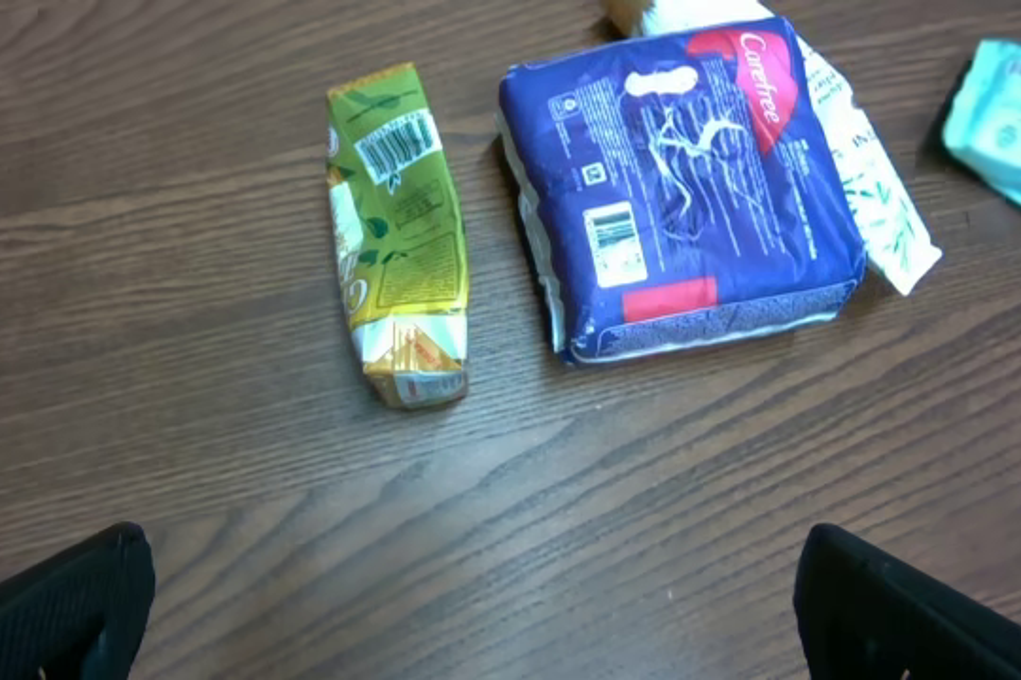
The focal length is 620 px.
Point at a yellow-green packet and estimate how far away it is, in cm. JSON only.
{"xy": [396, 208], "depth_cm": 25.4}
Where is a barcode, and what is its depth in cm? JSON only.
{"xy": [405, 140], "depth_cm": 24.4}
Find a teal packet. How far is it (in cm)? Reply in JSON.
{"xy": [1004, 129], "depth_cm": 30.7}
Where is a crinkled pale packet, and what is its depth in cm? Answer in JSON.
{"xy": [904, 254], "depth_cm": 26.9}
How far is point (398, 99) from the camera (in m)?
0.24
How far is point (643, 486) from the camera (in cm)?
26.8
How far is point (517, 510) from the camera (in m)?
0.26
